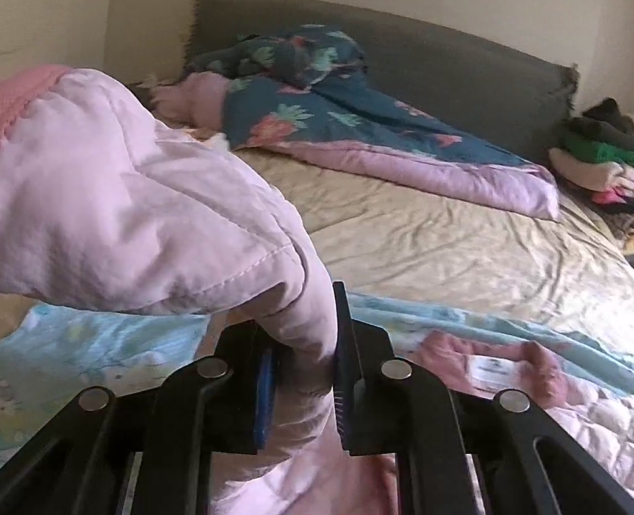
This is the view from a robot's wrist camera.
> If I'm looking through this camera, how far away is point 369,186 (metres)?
1.134 m
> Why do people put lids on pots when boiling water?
A lid traps heat, so the water boils faster.
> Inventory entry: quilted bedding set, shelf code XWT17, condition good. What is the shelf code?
The shelf code is XWT17.
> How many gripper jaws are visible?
Two jaws.
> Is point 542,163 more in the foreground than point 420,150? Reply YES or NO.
NO
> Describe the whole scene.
A black gripper pinches padded pink fabric above a bed with a cream, wrinkled sheet. A dark floral cover with a pale purple underside lies bunched near a dark grey headboard. Folded textiles are stacked on the right, and a light blue cloth lies across the near part of the bed.
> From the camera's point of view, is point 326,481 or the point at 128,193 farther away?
point 326,481
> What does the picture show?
A black two-jawed gripper is holding a piece of quilted pale pink fabric in front of a bed.
